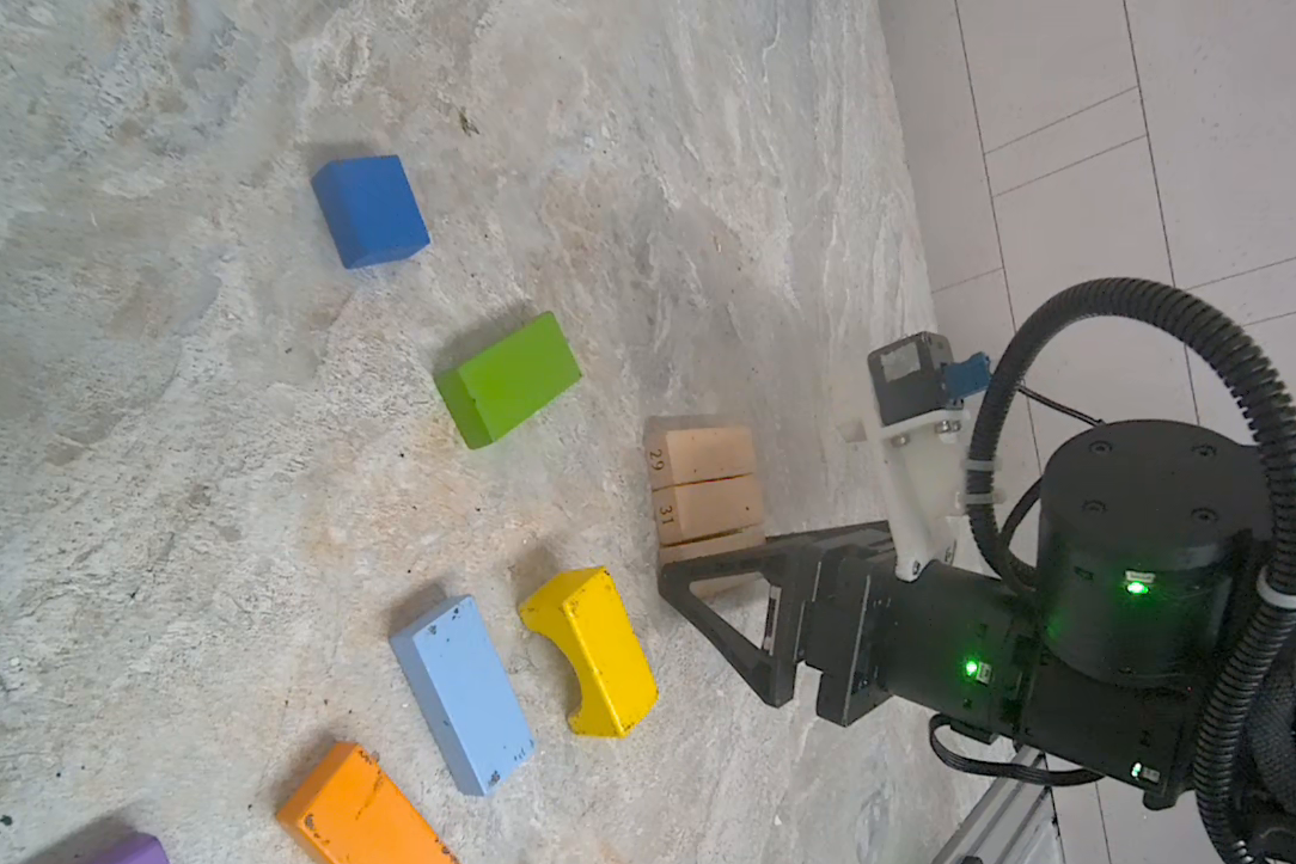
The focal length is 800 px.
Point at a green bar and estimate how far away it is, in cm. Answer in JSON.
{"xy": [511, 378], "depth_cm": 31.3}
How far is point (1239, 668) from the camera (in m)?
0.23
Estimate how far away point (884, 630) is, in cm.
34.1
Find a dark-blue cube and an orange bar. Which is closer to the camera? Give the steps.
Dark-blue cube: at (367, 203), depth: about 27.5 cm
Orange bar: at (352, 816), depth: about 24.5 cm
Compare the depths: 24.5 < 27.5
Closer: orange bar
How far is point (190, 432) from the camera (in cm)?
23.6
